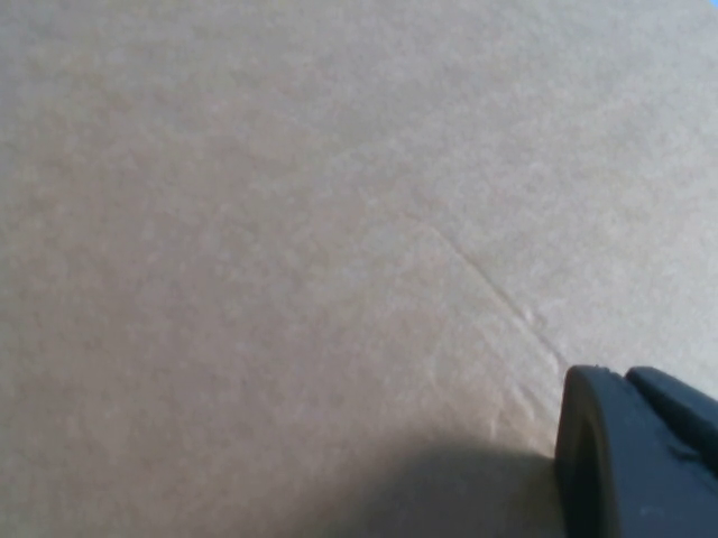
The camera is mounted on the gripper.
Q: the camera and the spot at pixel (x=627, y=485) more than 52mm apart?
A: Yep
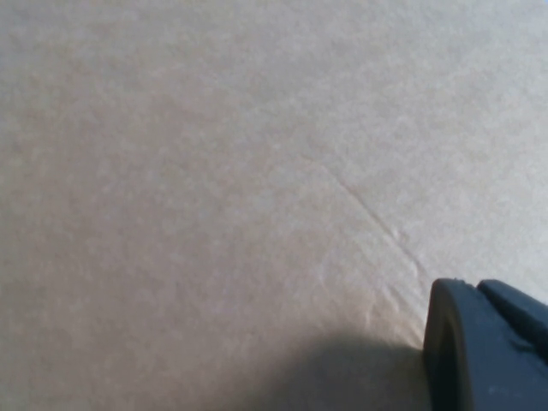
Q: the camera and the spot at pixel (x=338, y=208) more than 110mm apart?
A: Yep
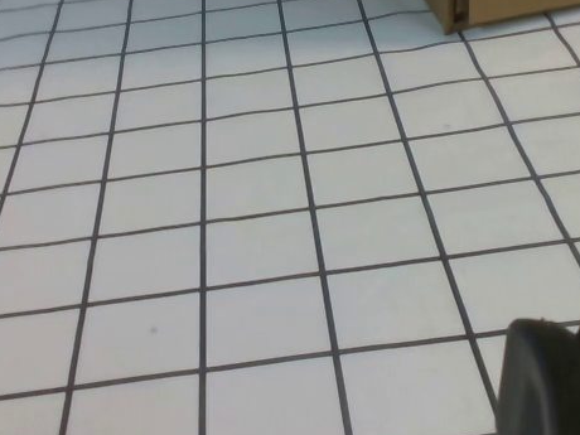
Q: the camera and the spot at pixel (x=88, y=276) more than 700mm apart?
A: Nope
